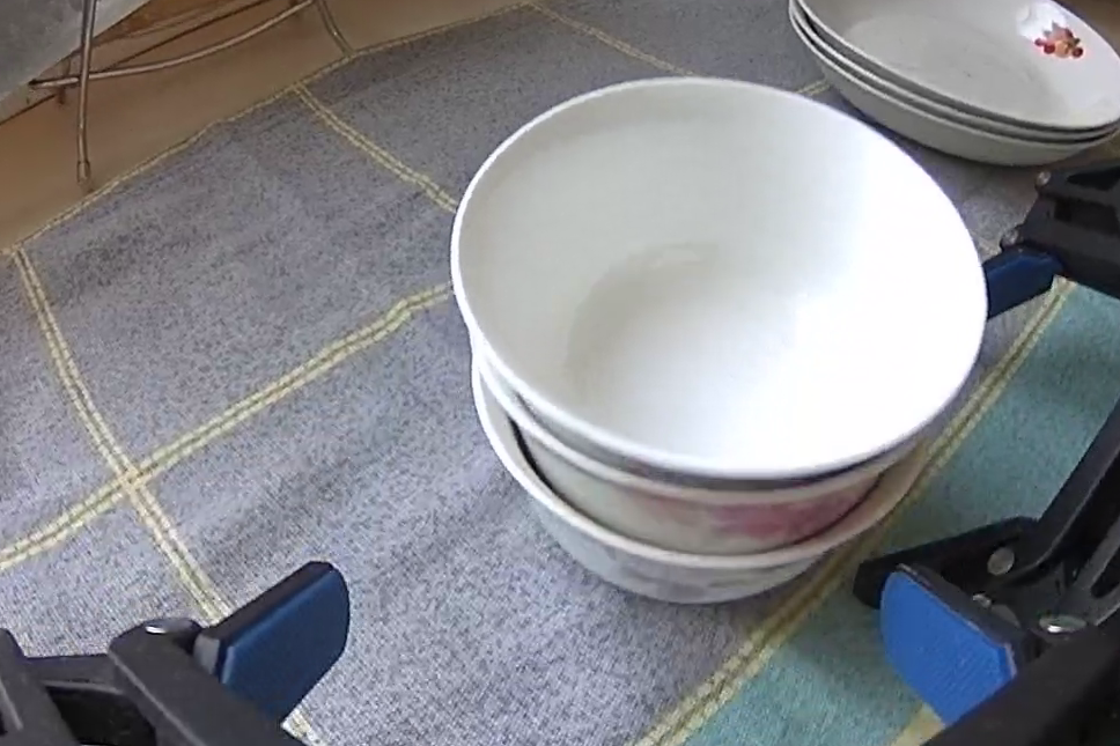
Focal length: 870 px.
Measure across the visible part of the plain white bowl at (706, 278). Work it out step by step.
True span ≈ 11.0 cm
Edges: (452, 254), (984, 307)
Apparent span = √((984 − 452)² + (307 − 254)²) = 535 px
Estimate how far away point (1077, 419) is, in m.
0.271
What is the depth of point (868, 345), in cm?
19.8
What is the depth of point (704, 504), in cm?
15.5
